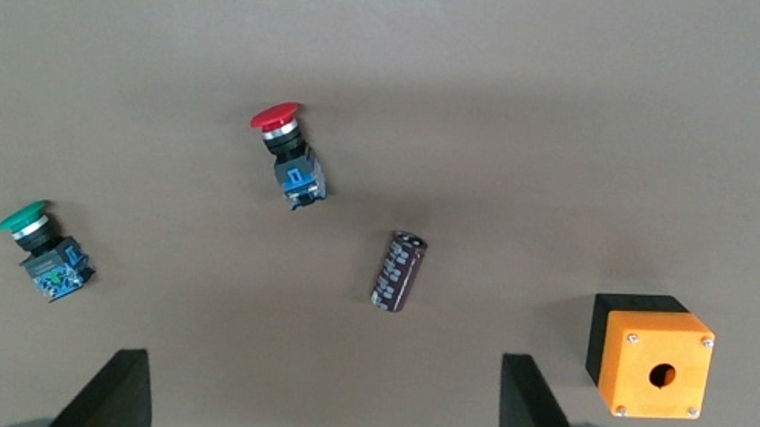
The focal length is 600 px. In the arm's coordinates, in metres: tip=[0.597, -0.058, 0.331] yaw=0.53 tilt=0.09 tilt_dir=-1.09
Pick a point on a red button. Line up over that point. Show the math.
Red button: at (276, 116)
Spot straight below the gripper: (354, 142)
Error right in the image ≈ -0.059 m
Error up in the image ≈ 0.026 m
Image right, in the arm's axes = (cos(yaw), sin(yaw)) = (cos(0.53), sin(0.53)) = (0.863, 0.506)
Image up, in the arm's axes = (-sin(yaw), cos(yaw)) = (-0.506, 0.863)
Move = error right × image right + error up × image up = -0.059 × (0.863, 0.506) + 0.026 × (-0.506, 0.863) = (-0.064, -0.007) m
Goal = tip + move = (0.597, -0.058) + (-0.064, -0.007) = (0.533, -0.065) m
Length of the move = √((-0.064)² + (-0.007)²) = 0.064 m
Lined up to begin with (within 0.02 m)? 0.064 ≥ 0.02, so no
